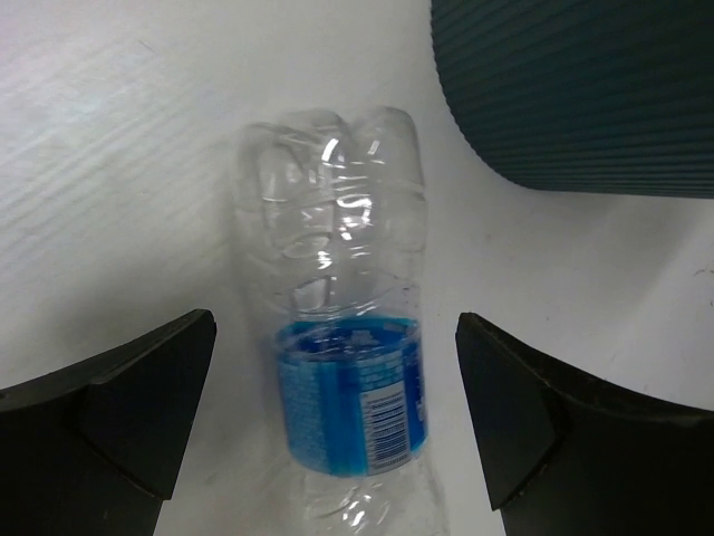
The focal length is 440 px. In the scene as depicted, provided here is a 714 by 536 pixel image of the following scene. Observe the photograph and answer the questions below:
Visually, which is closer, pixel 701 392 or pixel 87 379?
pixel 87 379

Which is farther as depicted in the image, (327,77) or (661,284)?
(661,284)

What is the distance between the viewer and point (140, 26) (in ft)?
0.49

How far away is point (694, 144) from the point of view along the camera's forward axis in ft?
0.45

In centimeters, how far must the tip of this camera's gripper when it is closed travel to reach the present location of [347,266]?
5.4

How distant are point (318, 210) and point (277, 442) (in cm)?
10.4

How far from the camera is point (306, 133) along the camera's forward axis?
0.18m

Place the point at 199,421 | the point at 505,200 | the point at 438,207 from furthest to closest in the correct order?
the point at 505,200 → the point at 438,207 → the point at 199,421

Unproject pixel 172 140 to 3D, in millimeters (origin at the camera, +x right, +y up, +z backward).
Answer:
(-64, 48, -159)

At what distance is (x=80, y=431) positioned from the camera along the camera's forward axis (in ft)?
0.26

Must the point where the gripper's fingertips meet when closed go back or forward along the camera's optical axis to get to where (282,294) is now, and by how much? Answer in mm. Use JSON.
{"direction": "forward", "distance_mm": 37}

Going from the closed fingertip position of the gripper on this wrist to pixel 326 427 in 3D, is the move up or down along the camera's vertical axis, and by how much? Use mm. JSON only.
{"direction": "down", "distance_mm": 33}

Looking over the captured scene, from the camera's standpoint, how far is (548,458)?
8.0 centimetres

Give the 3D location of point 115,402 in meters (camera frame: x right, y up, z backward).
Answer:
(-0.049, -0.027, -0.091)

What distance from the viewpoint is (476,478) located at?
0.841ft

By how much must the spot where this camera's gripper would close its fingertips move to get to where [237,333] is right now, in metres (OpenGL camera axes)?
(-0.040, -0.008, -0.030)

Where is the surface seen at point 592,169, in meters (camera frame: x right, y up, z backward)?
(0.101, 0.043, -0.180)

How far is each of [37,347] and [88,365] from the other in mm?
72

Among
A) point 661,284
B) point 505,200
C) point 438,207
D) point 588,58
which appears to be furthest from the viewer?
point 661,284

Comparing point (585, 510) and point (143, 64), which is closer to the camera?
point (585, 510)

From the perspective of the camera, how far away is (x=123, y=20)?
0.15m

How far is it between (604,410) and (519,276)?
19.4 centimetres

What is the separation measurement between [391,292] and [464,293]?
46mm

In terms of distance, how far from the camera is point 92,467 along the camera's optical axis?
83 millimetres

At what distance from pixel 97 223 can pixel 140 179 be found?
0.02 m

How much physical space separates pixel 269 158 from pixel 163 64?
4.9 cm

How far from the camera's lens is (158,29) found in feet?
0.50
